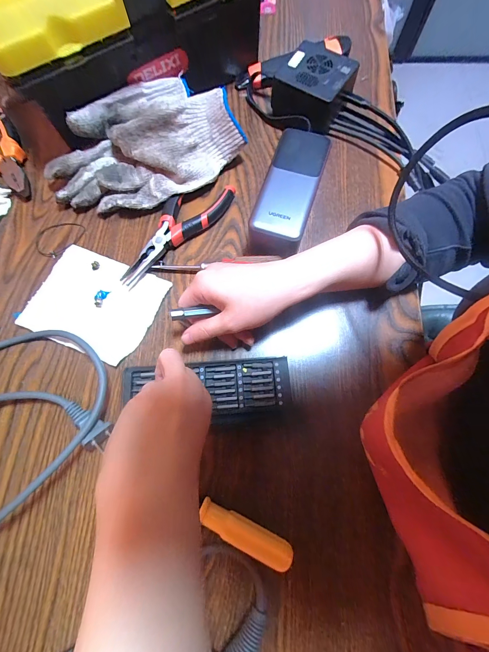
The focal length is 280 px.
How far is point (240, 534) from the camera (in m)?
0.218
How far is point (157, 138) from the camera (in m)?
0.289
